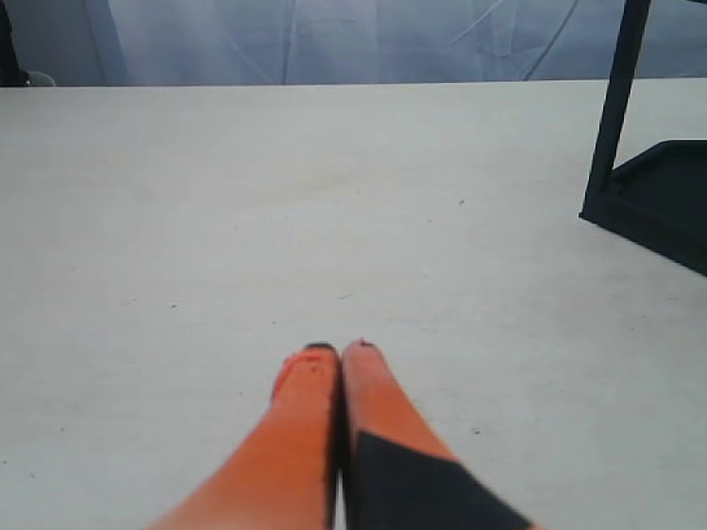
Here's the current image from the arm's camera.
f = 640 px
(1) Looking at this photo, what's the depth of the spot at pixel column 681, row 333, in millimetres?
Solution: Around 377 millimetres.
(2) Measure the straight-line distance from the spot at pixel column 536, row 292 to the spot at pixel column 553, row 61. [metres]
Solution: Around 0.48 metres, point to point.
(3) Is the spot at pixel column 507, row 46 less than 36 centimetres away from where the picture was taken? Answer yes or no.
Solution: no
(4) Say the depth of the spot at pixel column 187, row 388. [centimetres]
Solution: Around 35 centimetres.
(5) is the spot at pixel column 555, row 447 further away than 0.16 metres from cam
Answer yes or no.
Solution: yes
